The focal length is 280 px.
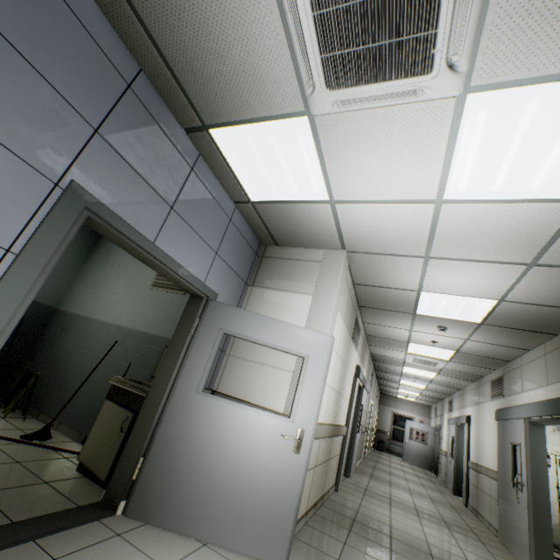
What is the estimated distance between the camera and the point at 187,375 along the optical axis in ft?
9.28

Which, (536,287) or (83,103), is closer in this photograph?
(83,103)

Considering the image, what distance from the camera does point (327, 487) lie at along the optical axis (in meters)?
4.68

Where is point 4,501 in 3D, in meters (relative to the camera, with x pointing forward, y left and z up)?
(2.16, 2.12, -1.71)

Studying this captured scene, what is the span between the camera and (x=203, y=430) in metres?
2.67

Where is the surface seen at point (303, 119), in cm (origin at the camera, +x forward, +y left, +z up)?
(220, -18, 126)

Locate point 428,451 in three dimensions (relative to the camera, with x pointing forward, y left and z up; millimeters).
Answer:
(14258, -7552, -8711)

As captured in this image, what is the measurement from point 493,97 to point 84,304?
604 centimetres

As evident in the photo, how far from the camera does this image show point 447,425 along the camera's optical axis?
38.2ft

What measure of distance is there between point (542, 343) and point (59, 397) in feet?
25.6

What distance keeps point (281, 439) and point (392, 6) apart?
325 cm

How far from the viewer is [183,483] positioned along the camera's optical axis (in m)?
2.51

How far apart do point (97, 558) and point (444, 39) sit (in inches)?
150

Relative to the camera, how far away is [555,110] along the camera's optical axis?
1687 millimetres

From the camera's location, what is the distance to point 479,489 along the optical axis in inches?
273

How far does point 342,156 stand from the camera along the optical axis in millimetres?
2412

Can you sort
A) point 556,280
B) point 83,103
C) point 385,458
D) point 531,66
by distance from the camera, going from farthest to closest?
1. point 385,458
2. point 556,280
3. point 83,103
4. point 531,66

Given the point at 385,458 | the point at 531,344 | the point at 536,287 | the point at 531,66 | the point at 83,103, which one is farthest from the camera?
the point at 385,458

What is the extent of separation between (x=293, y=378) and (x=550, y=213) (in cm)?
286

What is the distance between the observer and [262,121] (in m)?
2.33

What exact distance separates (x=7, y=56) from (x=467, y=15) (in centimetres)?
240

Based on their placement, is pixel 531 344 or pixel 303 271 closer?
pixel 303 271

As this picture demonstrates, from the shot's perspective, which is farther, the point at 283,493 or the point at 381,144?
the point at 283,493
